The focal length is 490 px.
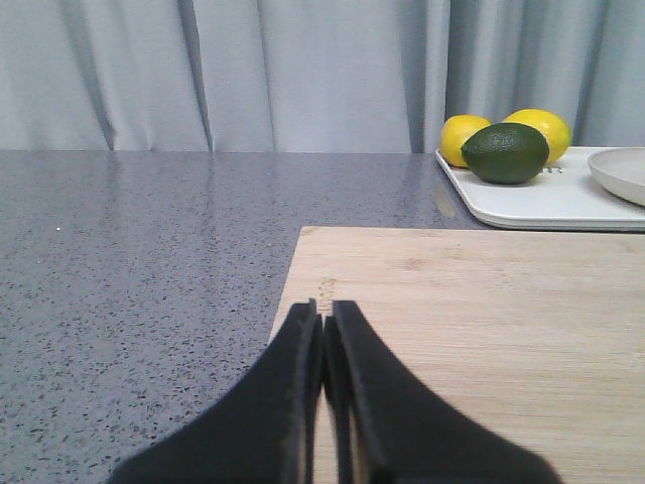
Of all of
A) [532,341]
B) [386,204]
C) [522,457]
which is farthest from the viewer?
[386,204]

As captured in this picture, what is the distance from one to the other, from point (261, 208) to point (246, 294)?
0.167 meters

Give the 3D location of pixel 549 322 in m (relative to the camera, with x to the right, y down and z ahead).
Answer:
(0.121, 0.055, 0.266)

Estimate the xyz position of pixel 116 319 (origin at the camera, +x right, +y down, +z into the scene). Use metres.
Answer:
(-0.122, 0.059, 0.293)

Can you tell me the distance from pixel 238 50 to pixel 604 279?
493mm

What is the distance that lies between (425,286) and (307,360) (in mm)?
219

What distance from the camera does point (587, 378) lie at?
224mm

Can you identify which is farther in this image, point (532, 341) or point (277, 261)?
point (277, 261)

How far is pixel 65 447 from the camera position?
203 millimetres

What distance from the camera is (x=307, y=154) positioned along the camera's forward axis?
26.57 inches

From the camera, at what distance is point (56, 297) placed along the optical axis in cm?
31.7

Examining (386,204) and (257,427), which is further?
(386,204)

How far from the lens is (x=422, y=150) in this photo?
2.293 feet

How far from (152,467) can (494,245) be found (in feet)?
1.091

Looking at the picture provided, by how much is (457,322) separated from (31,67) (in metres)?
0.636

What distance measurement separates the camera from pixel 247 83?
0.643 m

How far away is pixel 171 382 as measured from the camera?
240 mm

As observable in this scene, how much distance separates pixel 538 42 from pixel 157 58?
1.641ft

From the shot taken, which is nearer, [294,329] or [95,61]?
[294,329]

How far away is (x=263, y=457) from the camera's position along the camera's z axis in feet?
0.197

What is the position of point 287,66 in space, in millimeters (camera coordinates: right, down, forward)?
(-46, -199, 641)

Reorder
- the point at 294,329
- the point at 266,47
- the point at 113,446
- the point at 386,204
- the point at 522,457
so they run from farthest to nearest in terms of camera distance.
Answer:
the point at 266,47 → the point at 386,204 → the point at 113,446 → the point at 294,329 → the point at 522,457

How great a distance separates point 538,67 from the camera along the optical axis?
0.673m
